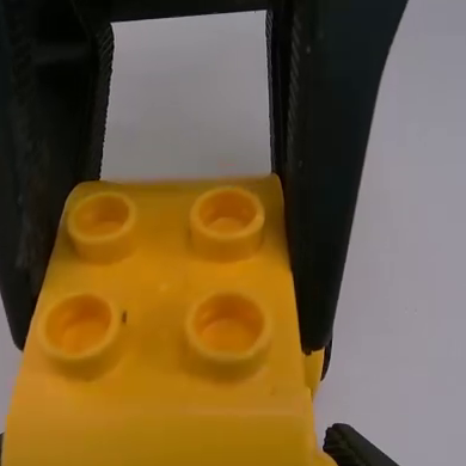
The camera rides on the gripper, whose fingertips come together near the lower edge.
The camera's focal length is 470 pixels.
Q: Gripper needs to face the orange-yellow block at [161, 445]. What's the shift across and up/down? No need to be exact.
A: Left by 0cm; up by 4cm.
Q: Straight-line distance, gripper fingertips to the rounded yellow brick at [227, 214]? No need to be exact.
A: 5cm.
